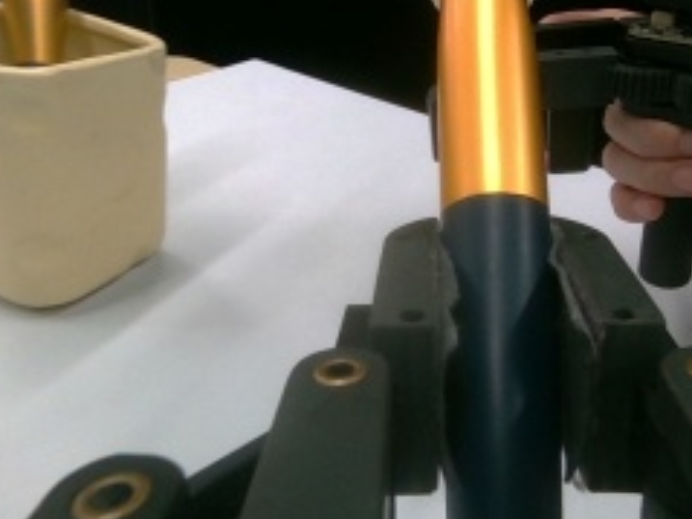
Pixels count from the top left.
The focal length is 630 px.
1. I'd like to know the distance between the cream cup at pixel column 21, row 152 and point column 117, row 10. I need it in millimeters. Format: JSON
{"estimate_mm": 1308}
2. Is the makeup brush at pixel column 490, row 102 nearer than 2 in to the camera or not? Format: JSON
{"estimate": false}
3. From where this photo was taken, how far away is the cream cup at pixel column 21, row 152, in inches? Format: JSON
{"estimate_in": 9.6}
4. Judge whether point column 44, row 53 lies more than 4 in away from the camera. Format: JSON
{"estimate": true}
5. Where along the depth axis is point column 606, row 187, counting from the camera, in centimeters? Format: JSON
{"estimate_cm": 49.6}
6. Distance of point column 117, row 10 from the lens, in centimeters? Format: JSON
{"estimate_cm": 139.5}
